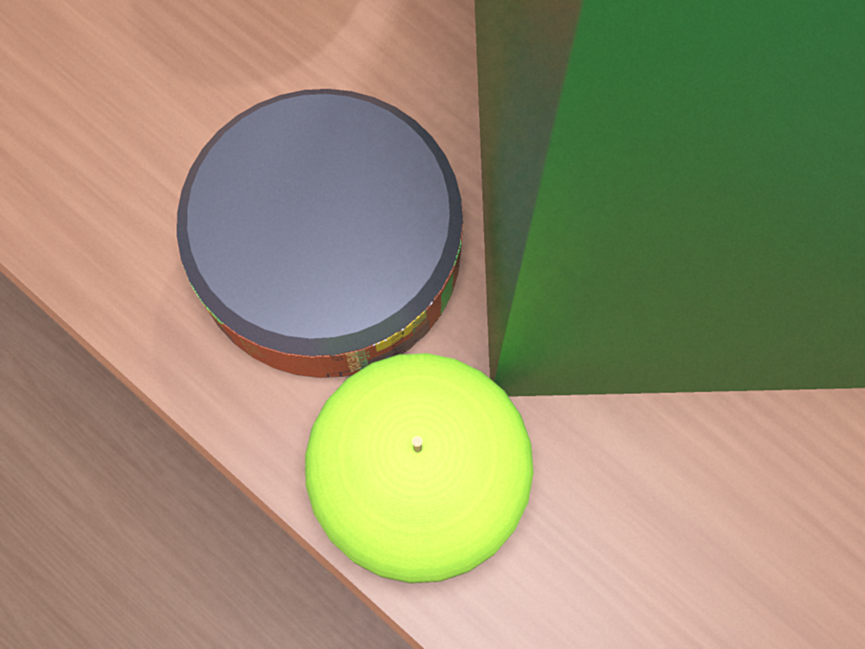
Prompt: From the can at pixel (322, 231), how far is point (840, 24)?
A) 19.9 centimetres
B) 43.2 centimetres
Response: A) 19.9 centimetres

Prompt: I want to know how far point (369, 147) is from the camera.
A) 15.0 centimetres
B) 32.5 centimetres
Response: B) 32.5 centimetres

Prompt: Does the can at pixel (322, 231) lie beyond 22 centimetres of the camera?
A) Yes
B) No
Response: A) Yes

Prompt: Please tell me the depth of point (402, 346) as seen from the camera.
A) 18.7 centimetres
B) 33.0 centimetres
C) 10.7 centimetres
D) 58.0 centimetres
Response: B) 33.0 centimetres

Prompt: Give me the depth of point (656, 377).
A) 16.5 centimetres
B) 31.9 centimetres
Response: B) 31.9 centimetres

